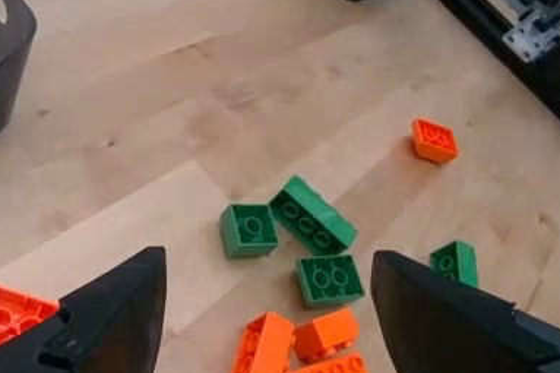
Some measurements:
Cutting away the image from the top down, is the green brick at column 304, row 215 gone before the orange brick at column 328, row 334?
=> Yes.
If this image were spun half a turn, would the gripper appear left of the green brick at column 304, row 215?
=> No.
